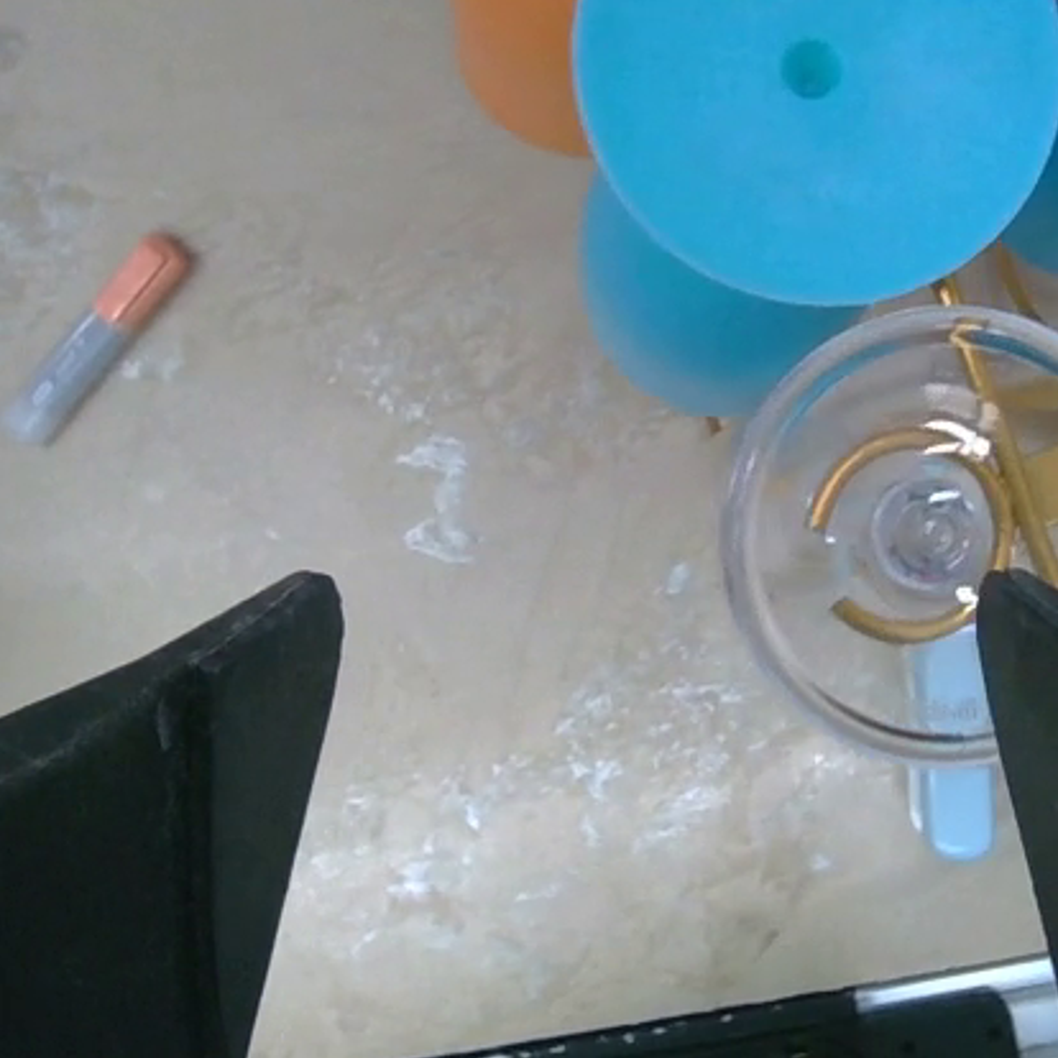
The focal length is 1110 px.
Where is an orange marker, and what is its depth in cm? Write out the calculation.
Location: (157, 267)
Edges: (19, 439), (175, 243)
Apparent size = sqrt((175 - 19)**2 + (439 - 243)**2) = 251 px
Physical size ~ 12.0 cm
Depth = focal length * physical size / apparent size = 1110 * 12.0 / 251 = 53.1 cm
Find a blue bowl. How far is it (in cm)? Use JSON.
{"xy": [706, 343], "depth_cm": 25.5}
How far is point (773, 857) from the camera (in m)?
0.522
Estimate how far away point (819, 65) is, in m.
0.170
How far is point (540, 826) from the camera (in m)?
0.526
